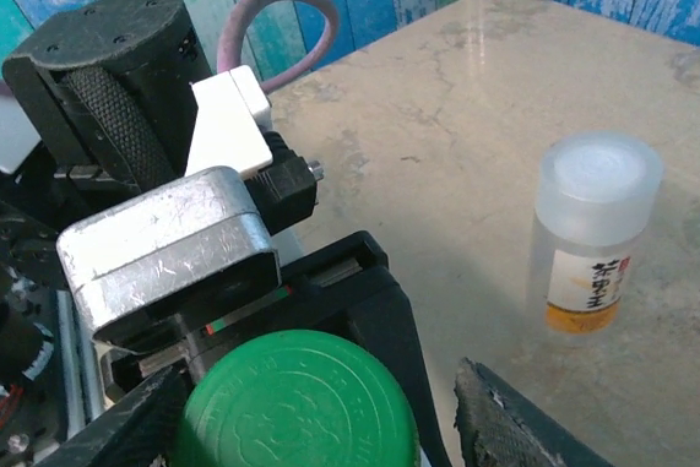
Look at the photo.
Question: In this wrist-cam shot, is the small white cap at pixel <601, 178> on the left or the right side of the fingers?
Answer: right

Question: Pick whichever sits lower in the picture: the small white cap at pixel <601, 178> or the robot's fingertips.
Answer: the robot's fingertips

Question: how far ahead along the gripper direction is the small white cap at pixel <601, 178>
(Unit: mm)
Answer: 162

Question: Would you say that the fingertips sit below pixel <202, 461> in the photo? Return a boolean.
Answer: false

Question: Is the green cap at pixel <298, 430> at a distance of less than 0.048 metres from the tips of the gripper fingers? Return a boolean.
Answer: true

